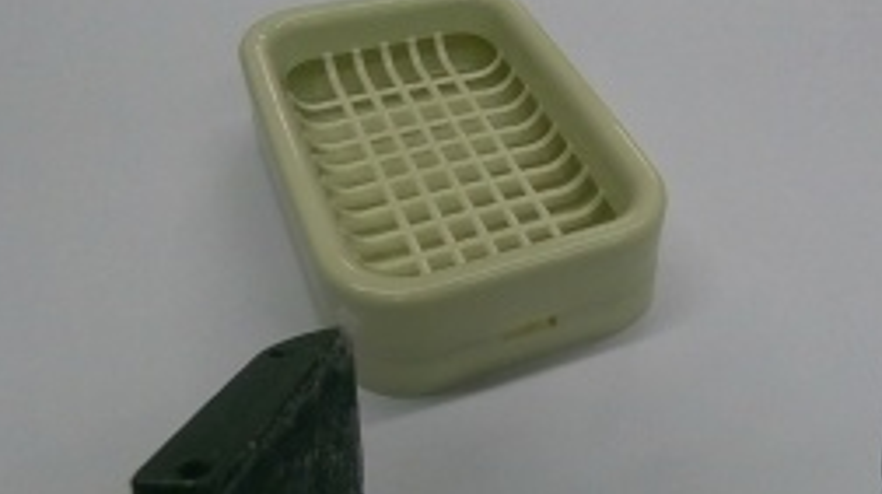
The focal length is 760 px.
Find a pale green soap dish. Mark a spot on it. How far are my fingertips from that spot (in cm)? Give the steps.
Where the fingertips would meet: at (611, 380), depth ≈ 11.4 cm
Pale green soap dish: at (470, 190), depth ≈ 20.0 cm
Ahead = object depth − fingertip depth = 20.0 − 11.4 = 8.6 cm
Right of the fingertips ≈ -3.0 cm
Down from the fingertips ≈ -4.4 cm
Total distance = √(ahead² + right² + down²) = √(8.6² + (-3.0)² + (-4.4)²) = 10.1 cm
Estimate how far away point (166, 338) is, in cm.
18.5
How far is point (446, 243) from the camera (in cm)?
18.8
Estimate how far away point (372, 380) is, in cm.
17.5
